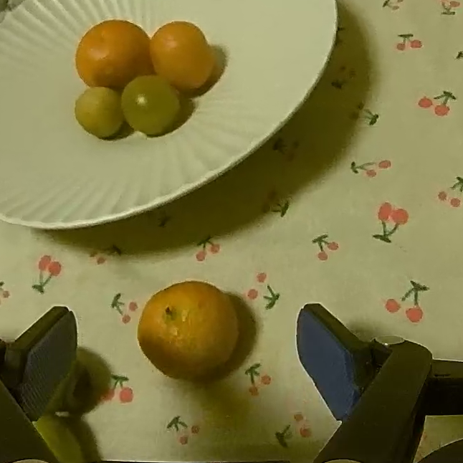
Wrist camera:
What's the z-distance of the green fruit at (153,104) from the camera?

252 millimeters.

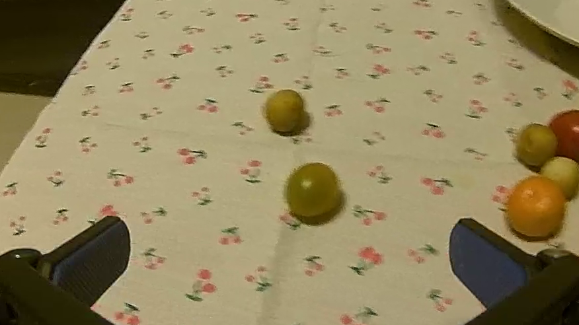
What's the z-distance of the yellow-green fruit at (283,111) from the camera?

310 millimeters.

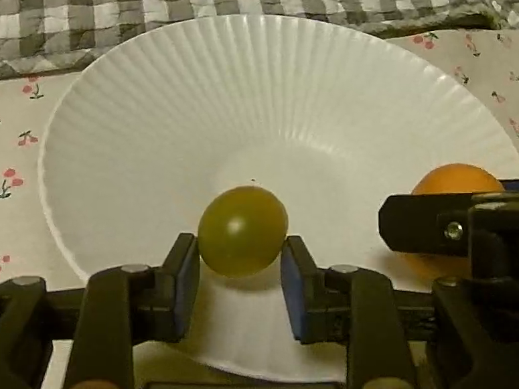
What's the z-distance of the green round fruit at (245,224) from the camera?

151 millimeters.

